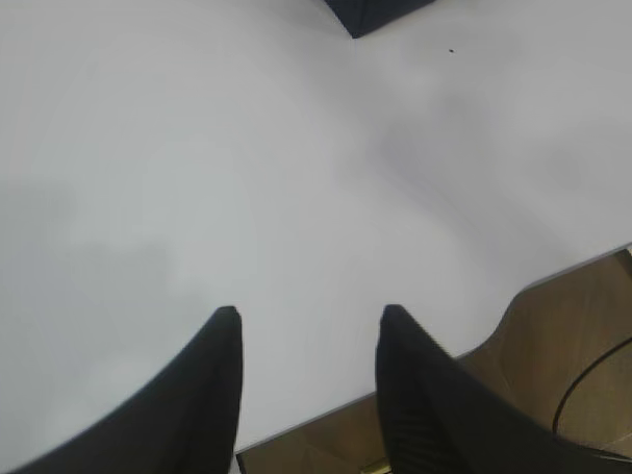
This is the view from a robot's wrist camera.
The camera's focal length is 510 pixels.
tcp to the lunch bag at x=367, y=0 along the approach axis, how far
A) 11.9 cm
B) 39.2 cm
C) 71.1 cm
D) 21.6 cm
=> B)
In the tool frame, where vertically is the lunch bag at x=367, y=0 compared with the gripper's line of pointing?
A) 8.3 cm up
B) 8.3 cm down
=> A)
Which side of the fingers is the lunch bag at x=367, y=0 on, and how far over?
A) 5.5 cm to the right
B) 5.5 cm to the left
=> A)
